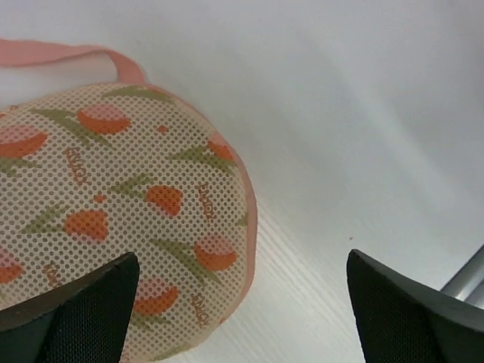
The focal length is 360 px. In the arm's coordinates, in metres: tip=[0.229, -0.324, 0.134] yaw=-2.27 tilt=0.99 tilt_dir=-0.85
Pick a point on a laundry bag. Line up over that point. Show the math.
Laundry bag: at (72, 179)
Where the gripper would land: (215, 255)
Offset right in the image ≈ -0.080 m
Offset up in the image ≈ 0.042 m
Image right, in the arm's axes = (cos(yaw), sin(yaw)) = (cos(-2.27), sin(-2.27)) = (-0.644, -0.765)
Image up, in the arm's axes = (-sin(yaw), cos(yaw)) = (0.765, -0.644)
Move = offset right × image right + offset up × image up = -0.080 × (-0.644, -0.765) + 0.042 × (0.765, -0.644) = (0.084, 0.034) m
New position = tip + move = (0.229, -0.324) + (0.084, 0.034) = (0.313, -0.290) m
Length of the move = √(0.084² + 0.034²) = 0.091 m
Lined up before the move (within 0.02 m)? 0.091 ≥ 0.02, so no
